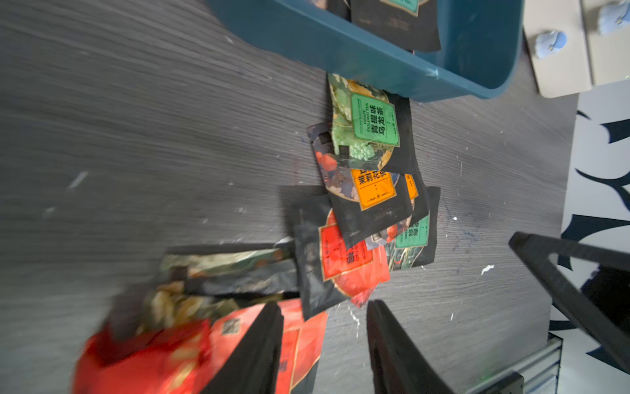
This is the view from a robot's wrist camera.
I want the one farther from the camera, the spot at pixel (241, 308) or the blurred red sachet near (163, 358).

The spot at pixel (241, 308)

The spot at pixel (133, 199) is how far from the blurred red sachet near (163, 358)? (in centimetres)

7.5 cm

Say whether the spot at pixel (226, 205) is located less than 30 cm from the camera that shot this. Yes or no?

Yes

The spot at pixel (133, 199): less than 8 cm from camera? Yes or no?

No

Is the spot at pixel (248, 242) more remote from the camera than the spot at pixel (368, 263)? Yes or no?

No

